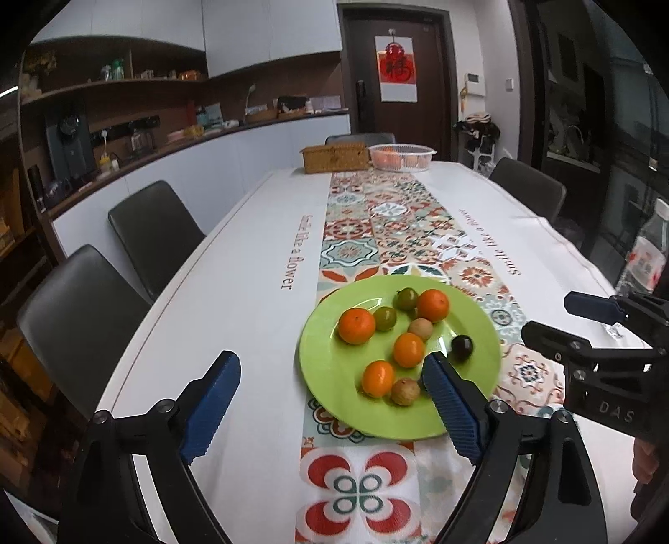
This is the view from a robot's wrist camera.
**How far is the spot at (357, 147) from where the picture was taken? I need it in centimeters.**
about 86.7 centimeters

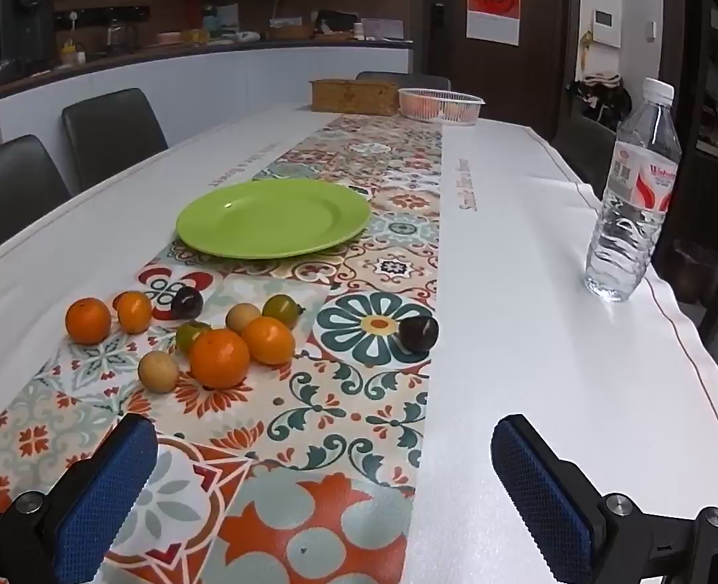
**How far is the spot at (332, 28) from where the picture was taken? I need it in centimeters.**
about 196.2 centimeters

